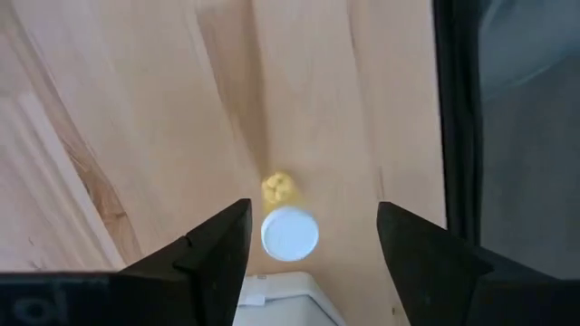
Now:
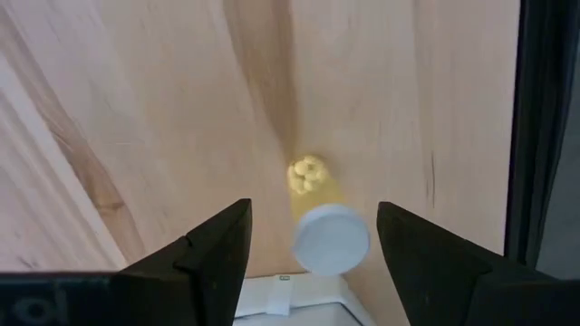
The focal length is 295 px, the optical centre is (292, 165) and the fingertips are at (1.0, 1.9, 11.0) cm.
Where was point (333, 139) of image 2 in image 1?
[299, 158]
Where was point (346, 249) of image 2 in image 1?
[300, 242]
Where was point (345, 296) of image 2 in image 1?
[313, 289]
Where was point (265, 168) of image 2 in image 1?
[243, 182]
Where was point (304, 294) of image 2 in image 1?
[278, 288]
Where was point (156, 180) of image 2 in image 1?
[153, 194]
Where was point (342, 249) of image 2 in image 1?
[297, 241]
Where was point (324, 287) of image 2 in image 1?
[294, 282]
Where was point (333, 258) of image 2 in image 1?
[290, 248]
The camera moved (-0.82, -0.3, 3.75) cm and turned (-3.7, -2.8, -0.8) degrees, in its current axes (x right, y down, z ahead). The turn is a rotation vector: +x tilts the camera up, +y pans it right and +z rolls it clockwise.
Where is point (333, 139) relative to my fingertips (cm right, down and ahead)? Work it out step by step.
In image 1: (299, 158)
Lens distortion: small, but the point shifts too little to triangulate reliably
Depth by eye ~ 15.8 cm
Right of the camera = (x - centre x) * depth / focal length = (333 - 292) * 15.8 / 295 = 2.2 cm
Down from the camera = (y - centre y) * depth / focal length = (139 - 165) * 15.8 / 295 = -1.4 cm
From the fingertips = (right, down, depth) - fingertips = (2.2, -1.4, 15.8) - (1.0, 1.9, 11.0) = (1.2, -3.3, 4.8) cm
Between the fingers? no
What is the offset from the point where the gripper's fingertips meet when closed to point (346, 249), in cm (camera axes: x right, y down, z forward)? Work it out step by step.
In image 1: (300, 242)
Lens distortion: small
Without the rotation = (300, 242) rotated by (3.7, 2.8, 0.8) degrees = (313, 222)
Parallax in x = 313 - 346 = -33 px
Pixels from centre = 313 - 292 = 21 px
Depth = (focal length * move right - pixels from centre * move ahead) / parallax = (295 * (-0.82) - 21 * 3.75) / (-33) = (-241.9 - 78.75) / (-33) = -320.65 / (-33) = 9.7 cm
Right of the camera = (x - centre x) * depth / focal length = (346 - 292) * 9.7 / 295 = 1.8 cm
Down from the camera = (y - centre y) * depth / focal length = (249 - 165) * 9.7 / 295 = 2.8 cm
From the fingertips = (right, down, depth) - fingertips = (1.8, 2.8, 9.7) - (1.0, 1.9, 11.0) = (0.8, 0.9, -1.3) cm
Between the fingers? yes
